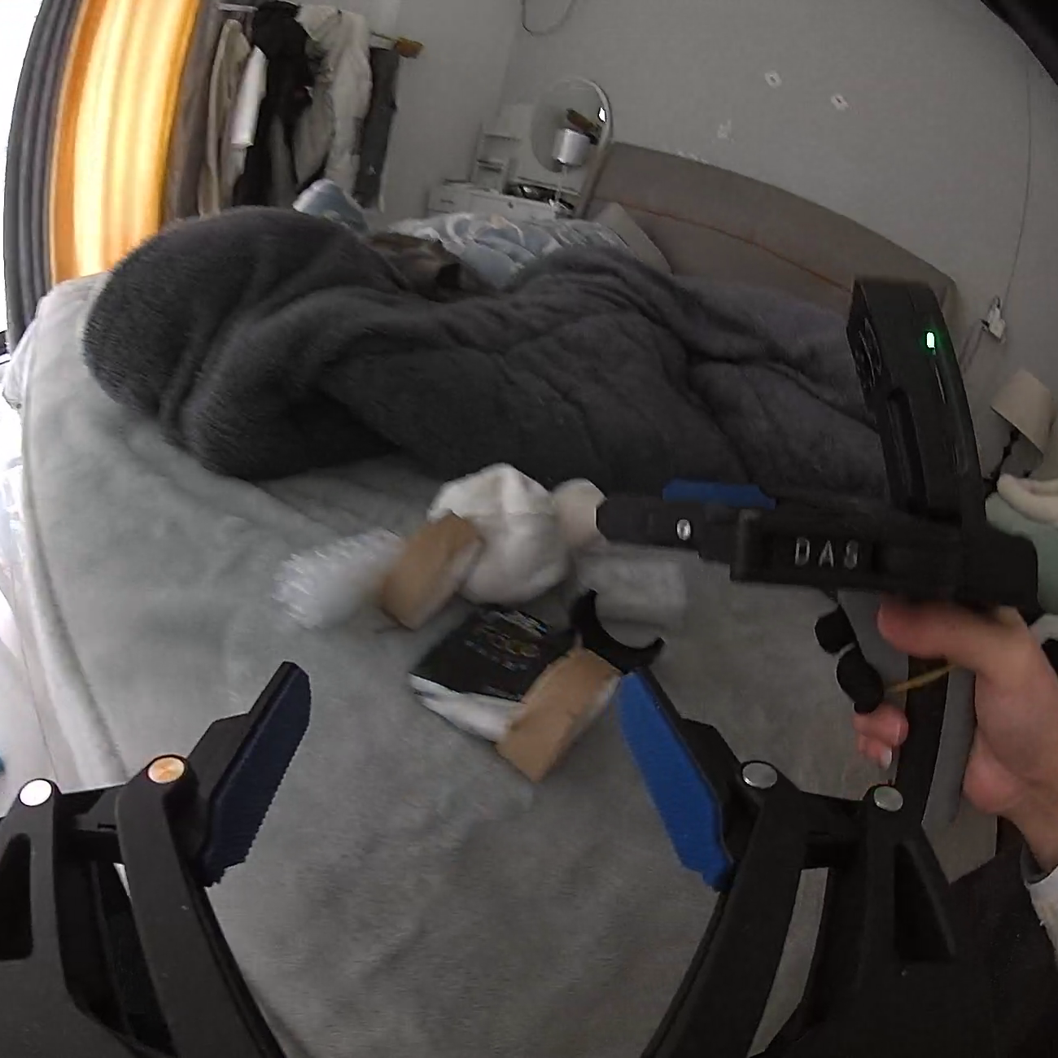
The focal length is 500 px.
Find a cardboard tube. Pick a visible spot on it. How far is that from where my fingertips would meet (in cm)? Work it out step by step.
Where the fingertips would meet: at (460, 669), depth ≈ 13.1 cm
Cardboard tube: at (426, 566), depth ≈ 22.0 cm
Ahead = object depth - fingertip depth = 22.0 - 13.1 = 8.9 cm
Right of the fingertips ≈ -1.5 cm
Down from the fingertips ≈ -2.3 cm
Total distance = √(ahead² + right² + down²) = √(8.9² + (-1.5)² + (-2.3)²) = 9.3 cm
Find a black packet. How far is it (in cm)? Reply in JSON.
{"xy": [495, 648], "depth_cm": 21.6}
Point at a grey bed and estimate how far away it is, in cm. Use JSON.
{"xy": [157, 570], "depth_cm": 23.0}
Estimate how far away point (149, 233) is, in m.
1.277
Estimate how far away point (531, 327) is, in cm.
40.1
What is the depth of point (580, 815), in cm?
16.9
